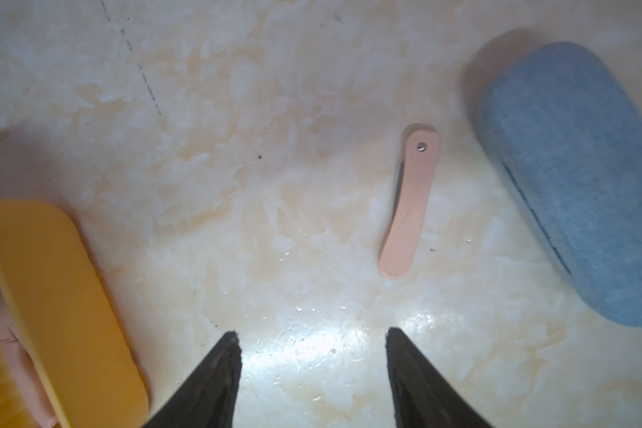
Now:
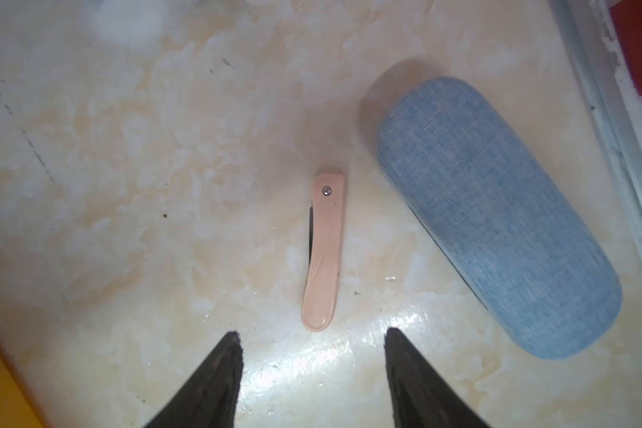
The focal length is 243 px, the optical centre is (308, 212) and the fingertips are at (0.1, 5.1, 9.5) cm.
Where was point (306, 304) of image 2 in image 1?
[385, 252]
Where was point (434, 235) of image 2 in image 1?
[531, 195]
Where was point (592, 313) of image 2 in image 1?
out of view
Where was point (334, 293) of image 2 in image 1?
[415, 244]
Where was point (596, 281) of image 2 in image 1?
out of view
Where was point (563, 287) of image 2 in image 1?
out of view
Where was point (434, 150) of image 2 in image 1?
[549, 109]
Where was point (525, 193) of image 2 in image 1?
[638, 158]
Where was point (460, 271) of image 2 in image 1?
[551, 232]
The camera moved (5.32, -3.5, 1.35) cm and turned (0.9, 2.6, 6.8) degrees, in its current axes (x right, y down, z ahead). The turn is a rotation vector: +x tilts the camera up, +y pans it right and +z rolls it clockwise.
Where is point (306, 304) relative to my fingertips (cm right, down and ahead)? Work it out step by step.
Match in image 1: (385, 252)
Lens distortion: small
With the camera's turn undone = (385, 252) rotated by (-0.9, -2.6, -6.8) degrees = (378, 247)
Disparity in x = 378 - 306 = 72 px
Pixels from centre = 378 - 308 = 70 px
Depth = (focal length * move right - pixels from centre * move ahead) / disparity = (243 * 5.32 - 70 * 1.35) / 72 = (1292.76 - 94.5) / 72 = 1198.26 / 72 = 16.6 cm
Right of the camera: about -0.1 cm
Down from the camera: about 5.9 cm
From the fingertips = (right, down, depth) - fingertips = (-0.1, 5.9, 16.6) - (0.1, 5.1, 9.5) = (-0.2, 0.8, 7.1) cm
Is that point where the fingertips would close? no
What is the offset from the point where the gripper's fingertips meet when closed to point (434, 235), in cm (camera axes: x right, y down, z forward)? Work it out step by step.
Match in image 1: (531, 195)
Lens distortion: small
With the camera's turn undone = (531, 195) rotated by (-0.9, -2.6, -6.8) degrees = (508, 175)
Disparity in x = 508 - 434 = 74 px
Pixels from centre = 508 - 308 = 200 px
Depth = (focal length * move right - pixels from centre * move ahead) / disparity = (243 * 5.32 - 200 * 1.35) / 74 = (1292.76 - 270) / 74 = 1022.76 / 74 = 13.8 cm
Right of the camera = (x - centre x) * depth / focal length = (434 - 308) * 13.8 / 243 = 7.2 cm
Down from the camera = (y - centre y) * depth / focal length = (235 - 212) * 13.8 / 243 = 1.3 cm
From the fingertips = (right, down, depth) - fingertips = (7.2, 1.3, 13.8) - (0.1, 5.1, 9.5) = (7.1, -3.8, 4.3) cm
Is that point where the fingertips would close? no
